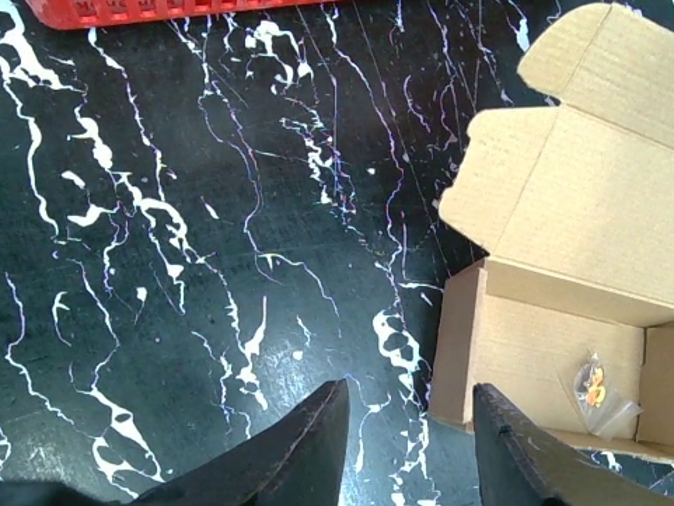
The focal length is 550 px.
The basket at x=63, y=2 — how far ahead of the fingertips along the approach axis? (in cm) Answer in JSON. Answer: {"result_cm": 19.4}
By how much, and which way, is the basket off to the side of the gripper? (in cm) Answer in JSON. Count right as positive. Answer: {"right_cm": -16.4}
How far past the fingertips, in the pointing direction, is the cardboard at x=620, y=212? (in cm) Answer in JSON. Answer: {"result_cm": 17.9}
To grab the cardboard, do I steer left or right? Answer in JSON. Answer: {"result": "right"}
